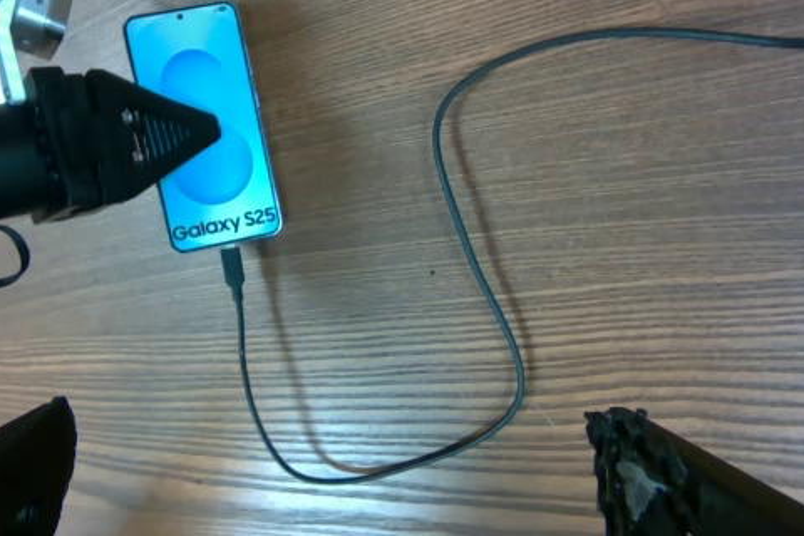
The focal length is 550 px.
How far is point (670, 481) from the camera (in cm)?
7.5
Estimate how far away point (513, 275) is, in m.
0.292
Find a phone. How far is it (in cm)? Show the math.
Position in the image: (186, 49)
Edge pixels: (179, 11), (230, 242)
Apparent size = sqrt((230 - 179)^2 + (242 - 11)^2) = 237 px
Real size ≈ 13.8 cm
Distance from the camera = focal length * real size / apparent size = 550 * 13.8 / 237 = 32.0 cm
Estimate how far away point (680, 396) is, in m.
0.268
